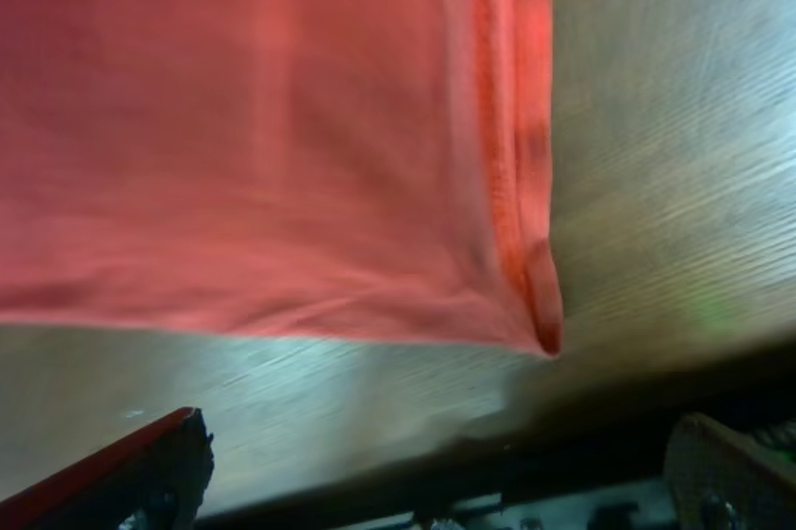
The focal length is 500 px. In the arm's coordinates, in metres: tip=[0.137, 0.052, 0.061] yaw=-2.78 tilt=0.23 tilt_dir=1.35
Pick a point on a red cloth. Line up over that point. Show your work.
Red cloth: at (254, 166)
Where the gripper would land: (470, 226)
Offset right in the picture ~ -0.066 m
Offset up in the picture ~ 0.017 m
Picture right, in the arm's axes = (cos(yaw), sin(yaw)) = (cos(-2.78), sin(-2.78)) = (-0.935, -0.354)
Picture up, in the arm's axes = (-sin(yaw), cos(yaw)) = (0.354, -0.935)
Move = offset right * picture right + offset up * picture up = -0.066 * (-0.935, -0.354) + 0.017 * (0.354, -0.935) = (0.068, 0.007) m
Goal = tip + move = (0.137, 0.052) + (0.068, 0.007) = (0.205, 0.059) m
Distance to move = sqrt(0.068**2 + 0.007**2) = 0.068 m
Already lined up (within 0.02 m)? 0.068 >= 0.02, so no
